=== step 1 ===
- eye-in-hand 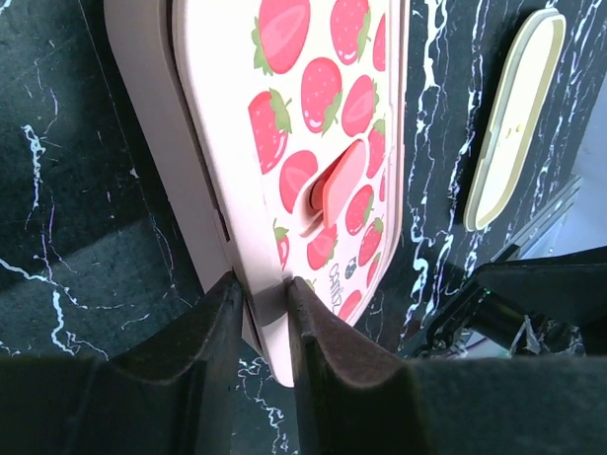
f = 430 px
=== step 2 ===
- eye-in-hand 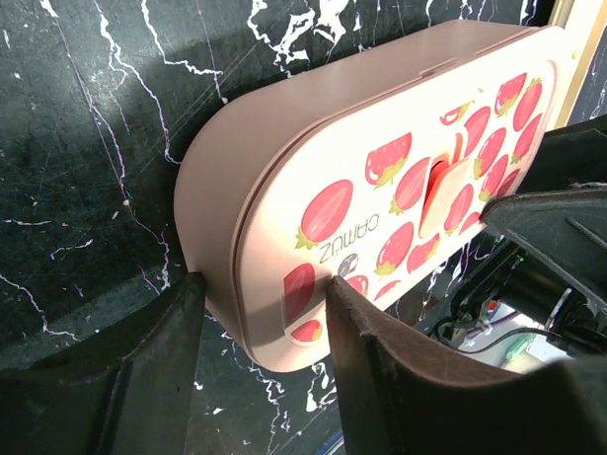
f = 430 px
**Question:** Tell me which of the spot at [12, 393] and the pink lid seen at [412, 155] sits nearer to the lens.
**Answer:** The spot at [12, 393]

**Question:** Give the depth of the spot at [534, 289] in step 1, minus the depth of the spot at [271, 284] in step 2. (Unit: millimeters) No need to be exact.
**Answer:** 120 mm

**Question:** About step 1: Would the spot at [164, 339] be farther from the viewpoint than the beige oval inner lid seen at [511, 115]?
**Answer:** No

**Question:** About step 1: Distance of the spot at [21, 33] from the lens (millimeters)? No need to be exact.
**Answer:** 112 mm

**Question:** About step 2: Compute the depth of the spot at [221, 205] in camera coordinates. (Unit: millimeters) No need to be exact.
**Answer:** 119 mm

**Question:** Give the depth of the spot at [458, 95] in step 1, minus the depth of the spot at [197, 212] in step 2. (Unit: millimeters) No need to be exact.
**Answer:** 178 mm

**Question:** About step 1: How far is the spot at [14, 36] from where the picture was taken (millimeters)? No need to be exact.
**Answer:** 112 mm

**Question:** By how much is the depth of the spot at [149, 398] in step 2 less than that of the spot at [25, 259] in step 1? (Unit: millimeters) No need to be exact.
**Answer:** 59 mm

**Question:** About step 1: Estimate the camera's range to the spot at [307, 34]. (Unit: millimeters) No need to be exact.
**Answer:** 140 mm

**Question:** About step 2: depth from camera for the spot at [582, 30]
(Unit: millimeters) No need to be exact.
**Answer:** 308 mm

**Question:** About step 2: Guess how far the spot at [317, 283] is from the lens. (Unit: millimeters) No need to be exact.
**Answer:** 142 mm

